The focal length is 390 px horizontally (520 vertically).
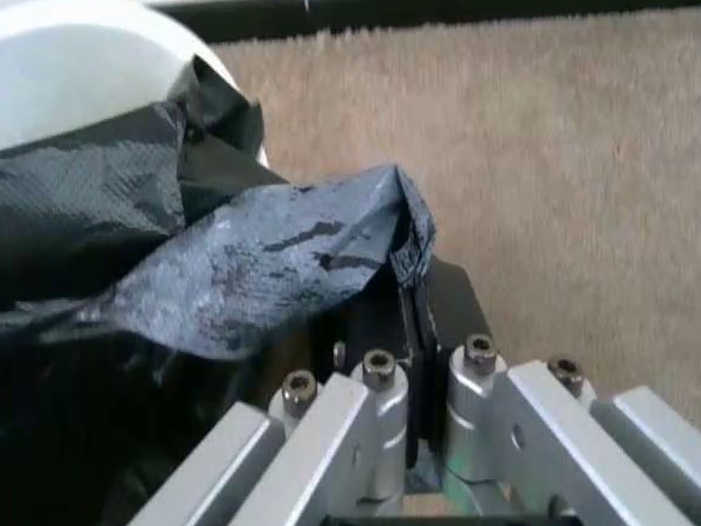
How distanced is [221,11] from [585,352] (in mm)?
552

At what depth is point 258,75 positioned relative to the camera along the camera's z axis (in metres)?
0.55

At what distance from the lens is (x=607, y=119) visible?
48.1 centimetres

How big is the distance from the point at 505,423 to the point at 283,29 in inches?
21.91

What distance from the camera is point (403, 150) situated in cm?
49.5

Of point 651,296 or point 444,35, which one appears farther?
point 444,35

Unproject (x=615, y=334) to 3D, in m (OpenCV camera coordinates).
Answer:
(0.277, 0.056, 0.405)

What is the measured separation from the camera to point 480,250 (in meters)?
0.45

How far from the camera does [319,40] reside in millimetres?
553

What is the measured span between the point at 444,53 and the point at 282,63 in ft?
0.74

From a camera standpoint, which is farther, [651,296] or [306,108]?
[306,108]

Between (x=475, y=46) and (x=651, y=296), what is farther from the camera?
(x=475, y=46)

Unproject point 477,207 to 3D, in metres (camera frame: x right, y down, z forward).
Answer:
(0.151, -0.050, 0.465)

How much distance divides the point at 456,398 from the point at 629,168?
0.49m

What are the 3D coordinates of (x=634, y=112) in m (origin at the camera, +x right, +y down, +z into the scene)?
(0.356, -0.142, 0.480)

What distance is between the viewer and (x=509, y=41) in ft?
1.73

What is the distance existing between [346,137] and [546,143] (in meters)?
0.25

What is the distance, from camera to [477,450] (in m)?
0.09

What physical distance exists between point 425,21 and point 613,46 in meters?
0.25

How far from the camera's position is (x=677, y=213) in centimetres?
43.8

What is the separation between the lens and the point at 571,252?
43.7 cm
